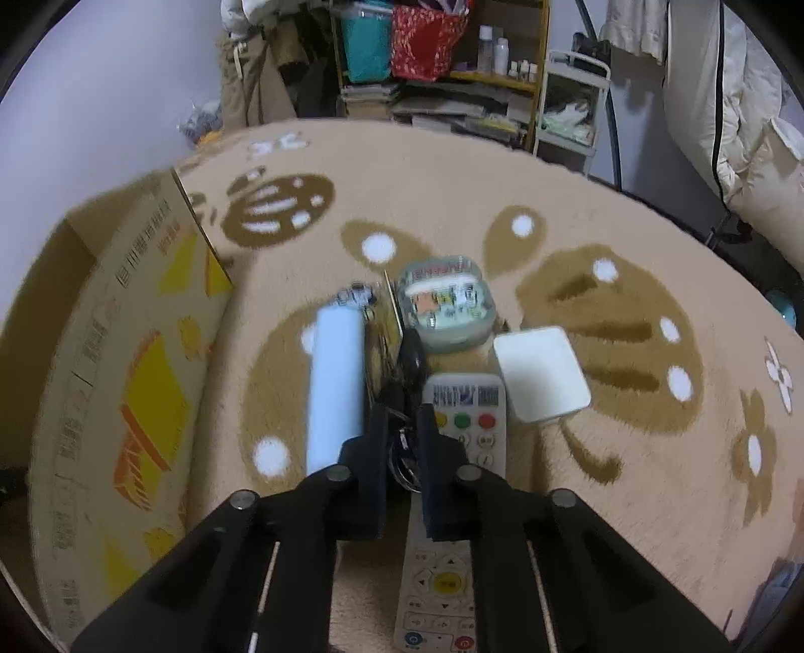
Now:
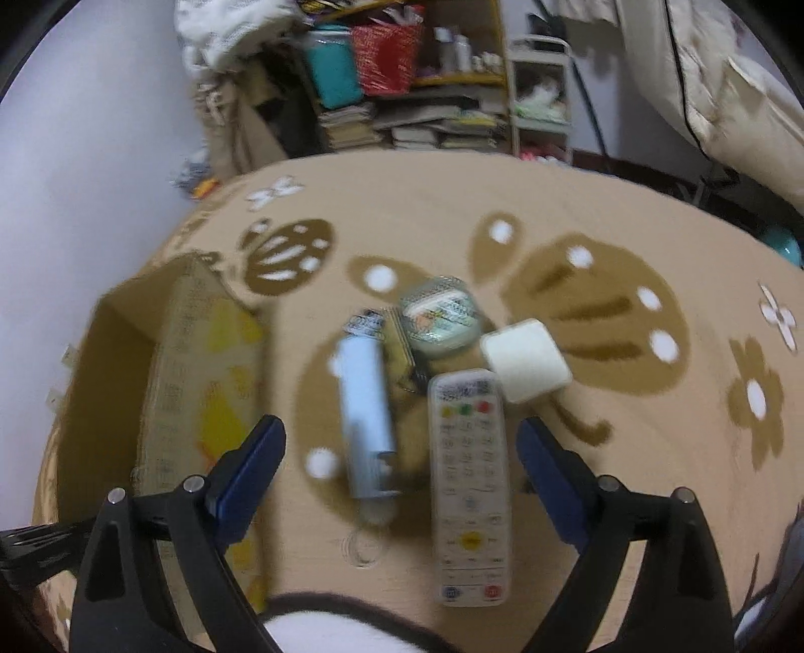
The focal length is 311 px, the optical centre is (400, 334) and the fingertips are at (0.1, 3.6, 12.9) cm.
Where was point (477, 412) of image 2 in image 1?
[475, 425]
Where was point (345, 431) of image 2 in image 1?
[306, 423]
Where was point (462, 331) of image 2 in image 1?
[469, 323]
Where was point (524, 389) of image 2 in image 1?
[536, 406]
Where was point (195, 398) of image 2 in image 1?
[126, 346]
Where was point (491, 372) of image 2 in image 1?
[499, 379]
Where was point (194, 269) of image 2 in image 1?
[162, 188]
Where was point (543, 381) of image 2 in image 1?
[559, 400]
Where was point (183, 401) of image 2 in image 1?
[108, 347]
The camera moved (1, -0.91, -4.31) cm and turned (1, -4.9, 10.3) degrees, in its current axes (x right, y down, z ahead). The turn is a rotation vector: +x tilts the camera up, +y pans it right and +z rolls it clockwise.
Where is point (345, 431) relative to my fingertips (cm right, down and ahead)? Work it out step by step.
In image 1: (306, 423)
Lens distortion: small
With the camera's turn undone = (306, 423) rotated by (-1, 4.9, -10.3) degrees = (351, 440)
Shift in y = 440 - 431 = 9 px, too small to triangulate
Estimated depth ≈ 18.9 cm
Right of the camera ≈ -3.5 cm
Down from the camera ≈ 6.2 cm
Offset = (right, down, depth) - fingertips = (-3.5, 6.2, 18.9) - (0.1, 3.6, 12.9) = (-3.6, 2.6, 6.0) cm
Between the fingers? no
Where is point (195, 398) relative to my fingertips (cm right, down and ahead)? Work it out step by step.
In image 1: (126, 346)
Lens distortion: too large to triangulate
Estimated depth ≈ 15.4 cm
Right of the camera ≈ -12.2 cm
Down from the camera ≈ 3.8 cm
Offset = (right, down, depth) - fingertips = (-12.2, 3.8, 15.4) - (0.1, 3.6, 12.9) = (-12.3, 0.2, 2.5) cm
Between the fingers? no
